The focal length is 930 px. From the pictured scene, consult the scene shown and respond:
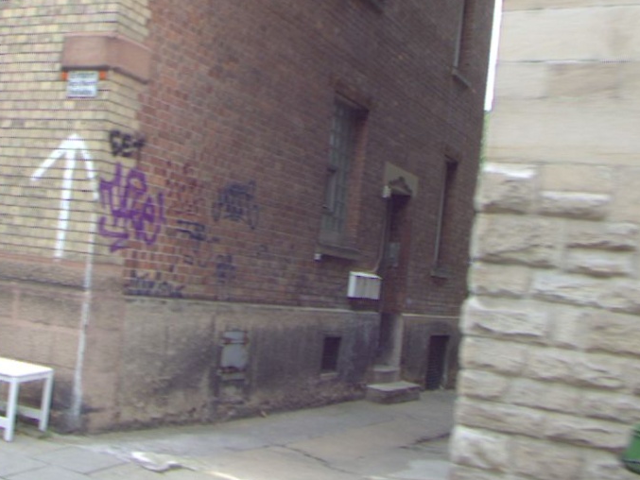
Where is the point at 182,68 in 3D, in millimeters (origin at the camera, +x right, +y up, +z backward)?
(-1228, 1456, -8192)

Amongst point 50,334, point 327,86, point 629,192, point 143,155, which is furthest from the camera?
point 327,86

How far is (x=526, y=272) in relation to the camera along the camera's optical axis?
5814mm

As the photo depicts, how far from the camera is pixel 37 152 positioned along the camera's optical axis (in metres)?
7.50

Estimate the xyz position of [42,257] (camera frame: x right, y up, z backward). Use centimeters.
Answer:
(-227, -14, -738)

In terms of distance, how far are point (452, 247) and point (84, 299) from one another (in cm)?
1008

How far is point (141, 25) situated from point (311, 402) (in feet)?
17.2

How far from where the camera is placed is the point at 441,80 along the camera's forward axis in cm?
1510

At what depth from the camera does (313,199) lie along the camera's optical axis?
10.9 m

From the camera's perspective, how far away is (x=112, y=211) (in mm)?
7376

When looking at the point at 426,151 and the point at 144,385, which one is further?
the point at 426,151

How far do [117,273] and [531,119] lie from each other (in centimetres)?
345

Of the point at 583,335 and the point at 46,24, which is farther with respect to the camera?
the point at 46,24

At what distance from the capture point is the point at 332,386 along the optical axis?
1174cm

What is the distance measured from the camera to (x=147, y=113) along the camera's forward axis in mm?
7754

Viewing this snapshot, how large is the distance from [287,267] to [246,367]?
1348 millimetres

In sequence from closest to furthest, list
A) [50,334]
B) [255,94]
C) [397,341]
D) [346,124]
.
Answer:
[50,334] < [255,94] < [346,124] < [397,341]

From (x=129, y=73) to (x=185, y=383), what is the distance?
2779mm

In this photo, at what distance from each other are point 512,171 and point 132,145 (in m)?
3.23

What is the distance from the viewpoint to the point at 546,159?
5.85 meters

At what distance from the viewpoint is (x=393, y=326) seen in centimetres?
1424

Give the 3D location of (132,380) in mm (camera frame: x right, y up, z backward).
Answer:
(-1583, -1135, -7702)

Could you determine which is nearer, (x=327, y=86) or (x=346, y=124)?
(x=327, y=86)
